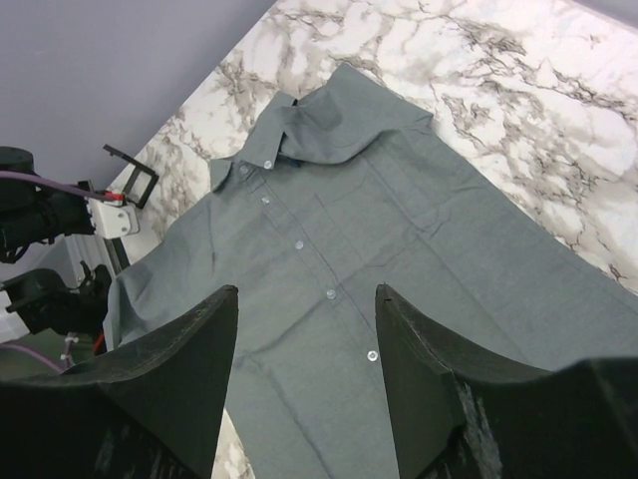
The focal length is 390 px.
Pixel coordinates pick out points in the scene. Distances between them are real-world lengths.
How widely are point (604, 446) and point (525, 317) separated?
1.266 ft

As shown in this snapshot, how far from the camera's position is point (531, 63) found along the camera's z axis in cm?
44.8

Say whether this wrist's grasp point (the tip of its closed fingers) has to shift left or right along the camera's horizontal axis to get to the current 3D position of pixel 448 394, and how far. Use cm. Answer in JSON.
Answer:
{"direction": "right", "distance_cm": 2.7}

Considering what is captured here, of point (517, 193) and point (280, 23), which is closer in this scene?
point (517, 193)

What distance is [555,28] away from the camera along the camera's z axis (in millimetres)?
447

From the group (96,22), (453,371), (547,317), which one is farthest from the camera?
(96,22)

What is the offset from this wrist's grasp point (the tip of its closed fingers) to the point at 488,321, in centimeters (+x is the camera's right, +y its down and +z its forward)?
(17.4, 6.1, 24.1)

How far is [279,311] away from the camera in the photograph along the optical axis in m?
0.506

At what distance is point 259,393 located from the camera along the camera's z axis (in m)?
0.489

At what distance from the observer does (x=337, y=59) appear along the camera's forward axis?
23.28 inches

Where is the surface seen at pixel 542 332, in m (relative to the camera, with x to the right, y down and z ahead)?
(0.208, 0.086, 0.365)

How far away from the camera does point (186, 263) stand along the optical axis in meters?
0.591

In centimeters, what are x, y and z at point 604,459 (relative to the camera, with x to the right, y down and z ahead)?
(2.5, 2.0, 3.5)

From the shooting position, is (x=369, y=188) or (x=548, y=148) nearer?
(x=548, y=148)

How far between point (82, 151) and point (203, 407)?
793 millimetres

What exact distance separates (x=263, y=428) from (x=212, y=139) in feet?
1.524

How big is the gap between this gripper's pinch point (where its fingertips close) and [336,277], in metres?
0.336

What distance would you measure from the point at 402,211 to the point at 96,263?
58.9 centimetres

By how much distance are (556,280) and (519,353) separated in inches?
3.10

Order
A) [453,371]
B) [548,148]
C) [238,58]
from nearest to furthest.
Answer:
1. [453,371]
2. [548,148]
3. [238,58]

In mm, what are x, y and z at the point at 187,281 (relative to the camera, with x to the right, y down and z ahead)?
(-197, 59, 577)

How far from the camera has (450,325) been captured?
1.337 ft

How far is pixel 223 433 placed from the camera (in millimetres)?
501

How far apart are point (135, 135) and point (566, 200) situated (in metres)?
0.743

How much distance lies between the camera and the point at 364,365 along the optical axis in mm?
438

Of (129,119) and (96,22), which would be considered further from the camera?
(129,119)

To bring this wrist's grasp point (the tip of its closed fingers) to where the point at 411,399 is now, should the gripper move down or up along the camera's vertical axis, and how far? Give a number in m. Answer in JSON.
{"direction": "down", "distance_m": 0.018}
